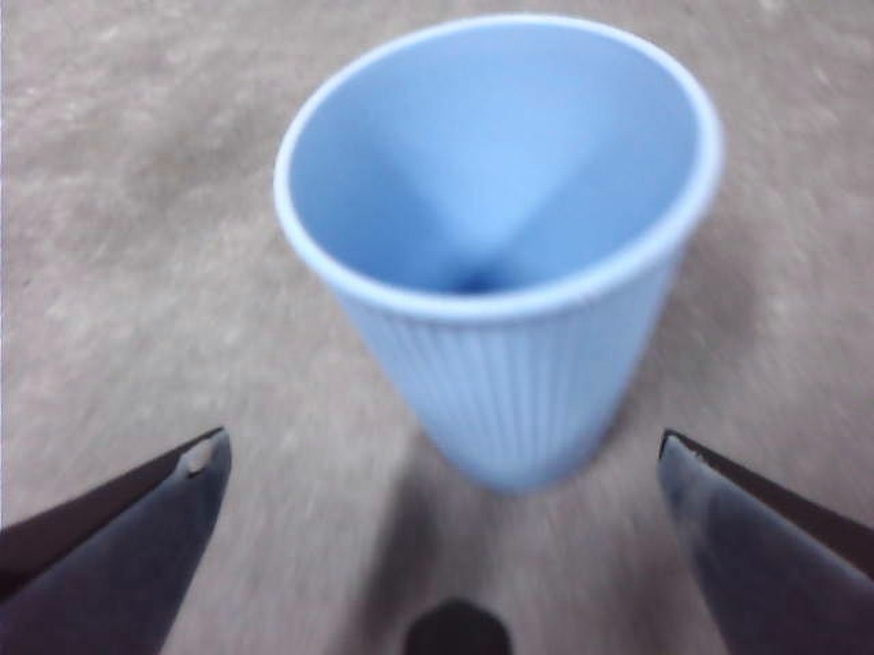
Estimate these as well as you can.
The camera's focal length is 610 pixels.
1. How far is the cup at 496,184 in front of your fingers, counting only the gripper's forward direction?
Counting only the direction the gripper points, the cup at 496,184 is ahead of the jaw tips by 55 millimetres.
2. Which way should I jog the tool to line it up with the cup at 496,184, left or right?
The lateral correction needed for the cup at 496,184 is to the right.
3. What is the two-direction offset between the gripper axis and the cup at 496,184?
To center the cup at 496,184 on the tool axis, the gripper moves 14 millimetres right and 48 millimetres up.
